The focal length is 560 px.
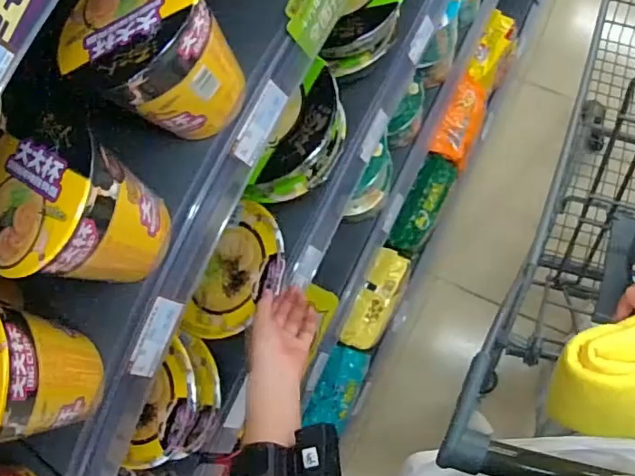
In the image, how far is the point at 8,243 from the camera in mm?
339

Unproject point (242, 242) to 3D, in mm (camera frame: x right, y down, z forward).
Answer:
(-89, 6, 656)

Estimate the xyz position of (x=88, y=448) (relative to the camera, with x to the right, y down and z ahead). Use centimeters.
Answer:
(-20.5, 18.3, 43.5)

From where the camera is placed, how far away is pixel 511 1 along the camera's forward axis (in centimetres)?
125.8

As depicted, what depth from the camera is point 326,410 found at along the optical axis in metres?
1.087

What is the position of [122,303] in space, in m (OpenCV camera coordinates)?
(-0.167, 0.055, 0.453)

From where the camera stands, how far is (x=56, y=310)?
1.613 feet

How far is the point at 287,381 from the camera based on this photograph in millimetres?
524

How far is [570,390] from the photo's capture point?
0.326 metres

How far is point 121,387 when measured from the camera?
45.5 cm

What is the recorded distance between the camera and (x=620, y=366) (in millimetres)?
309

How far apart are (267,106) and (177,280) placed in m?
0.173

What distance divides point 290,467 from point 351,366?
2.109 feet

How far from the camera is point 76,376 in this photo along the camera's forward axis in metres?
0.408
